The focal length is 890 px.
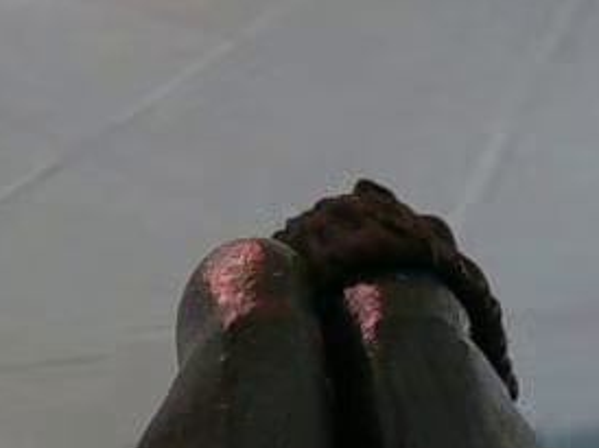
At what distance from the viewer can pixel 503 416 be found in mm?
68

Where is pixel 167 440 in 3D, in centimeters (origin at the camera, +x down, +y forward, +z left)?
(1.6, 6.5, 1.0)

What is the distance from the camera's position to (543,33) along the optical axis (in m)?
0.401

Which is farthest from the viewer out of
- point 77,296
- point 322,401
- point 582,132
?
point 582,132

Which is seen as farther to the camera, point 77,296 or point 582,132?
point 582,132

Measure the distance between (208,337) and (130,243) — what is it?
0.526 ft

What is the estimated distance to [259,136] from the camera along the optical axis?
0.291 metres

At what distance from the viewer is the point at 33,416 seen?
17.5cm

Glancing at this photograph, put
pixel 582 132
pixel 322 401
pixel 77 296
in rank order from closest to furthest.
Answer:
pixel 322 401 < pixel 77 296 < pixel 582 132

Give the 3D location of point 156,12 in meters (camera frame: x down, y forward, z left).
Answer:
(-0.094, 0.394, 0.064)

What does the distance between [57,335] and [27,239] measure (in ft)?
0.141

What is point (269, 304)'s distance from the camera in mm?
80

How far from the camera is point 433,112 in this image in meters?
0.316

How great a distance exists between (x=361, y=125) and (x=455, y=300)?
0.718ft

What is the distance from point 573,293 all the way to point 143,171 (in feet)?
0.416

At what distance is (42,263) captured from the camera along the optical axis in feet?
0.732

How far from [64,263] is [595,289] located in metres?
0.136

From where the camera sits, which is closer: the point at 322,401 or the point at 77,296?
the point at 322,401

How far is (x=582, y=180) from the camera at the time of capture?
0.282 m

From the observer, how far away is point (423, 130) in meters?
0.304

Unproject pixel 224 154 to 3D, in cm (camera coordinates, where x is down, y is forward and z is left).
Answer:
(-2.2, 27.9, 2.4)

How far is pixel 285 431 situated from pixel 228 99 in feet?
0.852
